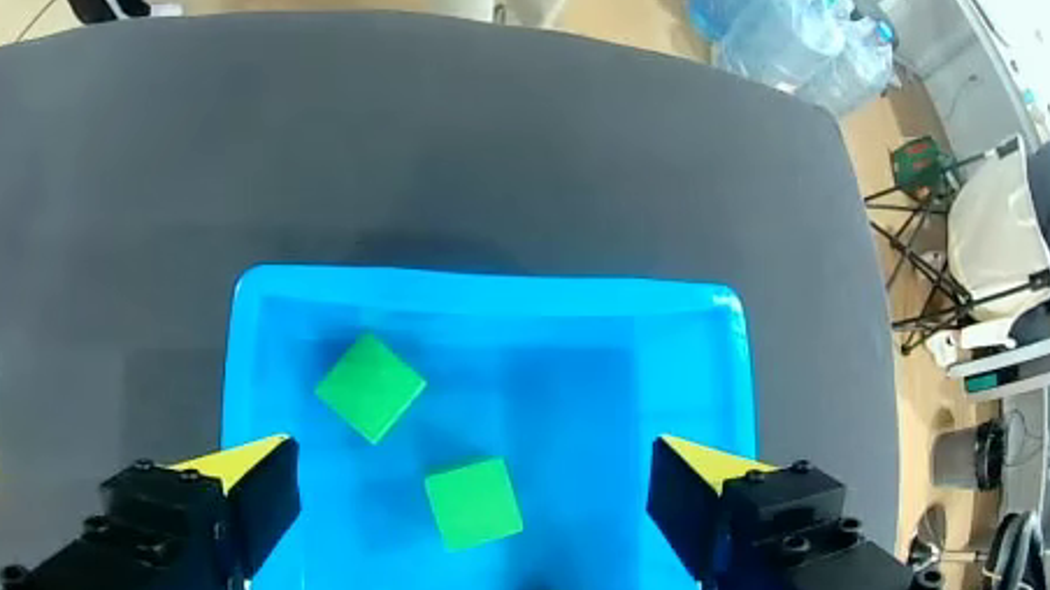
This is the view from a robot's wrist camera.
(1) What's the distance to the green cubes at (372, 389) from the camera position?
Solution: That's 16.9cm.
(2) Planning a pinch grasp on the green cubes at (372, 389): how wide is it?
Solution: Maybe 3.0cm.
